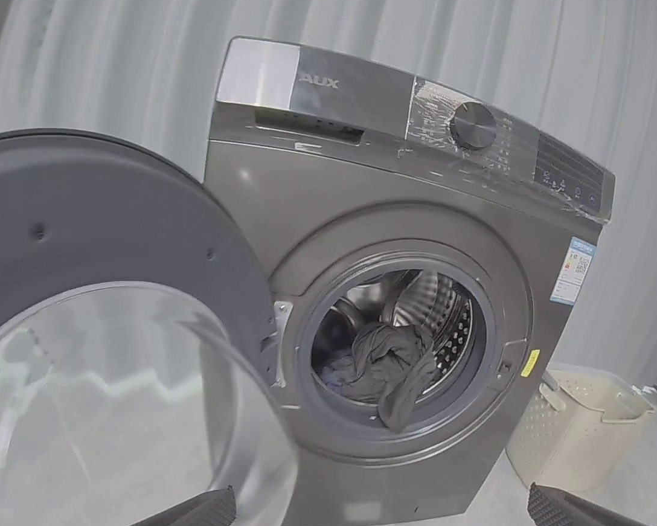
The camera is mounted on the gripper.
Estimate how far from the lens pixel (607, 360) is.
I'd say 116.4 cm.
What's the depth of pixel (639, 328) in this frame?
About 112.5 cm.
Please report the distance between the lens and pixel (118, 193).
Its depth is about 16.4 cm.
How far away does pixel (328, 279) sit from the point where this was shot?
It's roughly 40.5 cm from the lens.
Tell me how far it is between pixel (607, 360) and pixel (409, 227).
About 160.7 cm, straight-line.
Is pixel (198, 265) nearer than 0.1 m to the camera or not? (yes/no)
no
